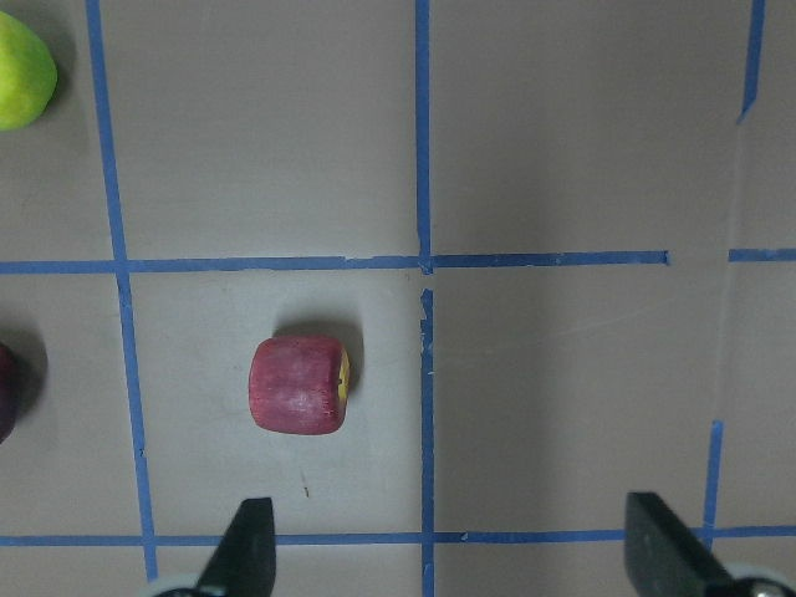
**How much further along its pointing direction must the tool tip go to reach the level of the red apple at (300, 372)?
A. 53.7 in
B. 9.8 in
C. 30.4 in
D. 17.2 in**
B. 9.8 in

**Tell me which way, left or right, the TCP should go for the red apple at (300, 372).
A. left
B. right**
A. left

